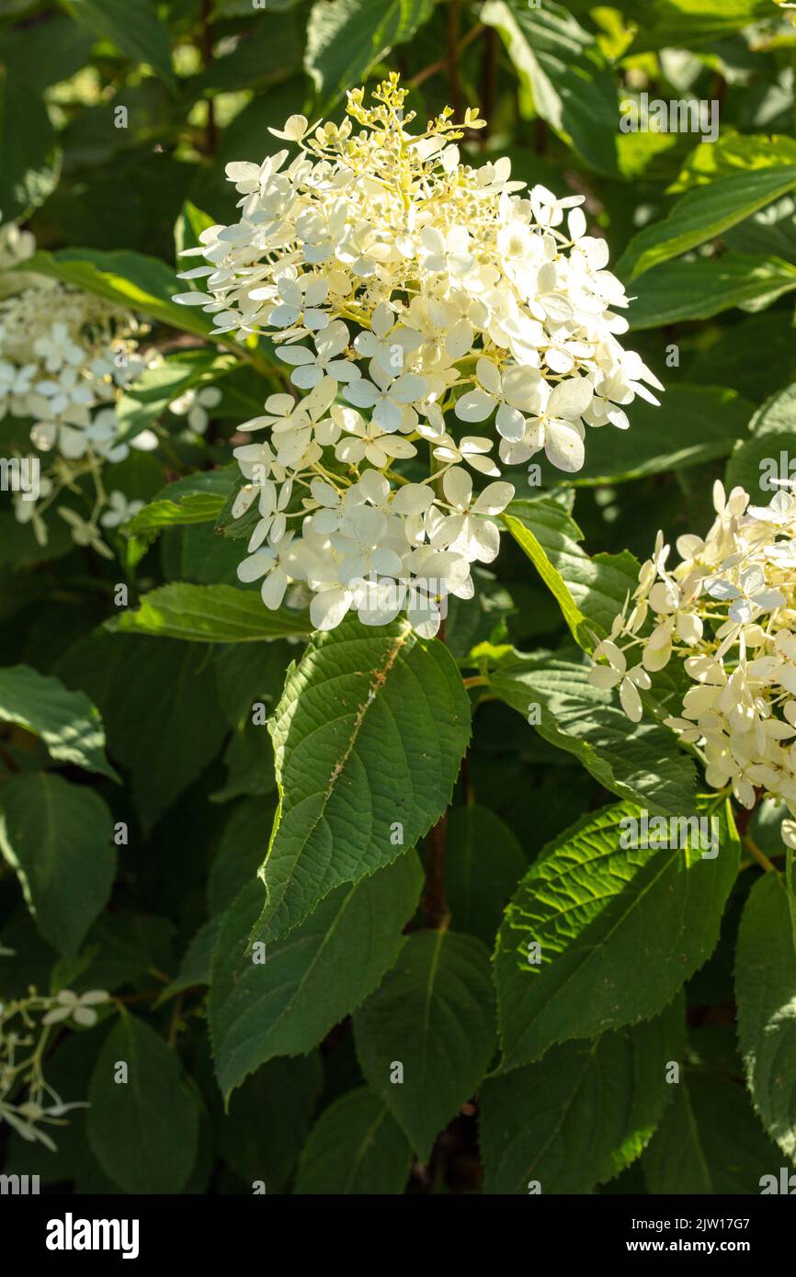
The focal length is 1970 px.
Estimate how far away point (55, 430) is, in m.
0.915
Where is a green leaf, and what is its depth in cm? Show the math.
Location: (358, 759)
Edge pixels: (284, 932), (412, 631)
Apparent size = sqrt((412 - 284)**2 + (932 - 631)**2) = 327 px
True size ~ 10.5 cm
Distance from the camera = focal length * true size / apparent size = 1970 * 10.5 / 327 = 63.3 cm
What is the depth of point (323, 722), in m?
0.635
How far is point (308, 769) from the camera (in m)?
0.621
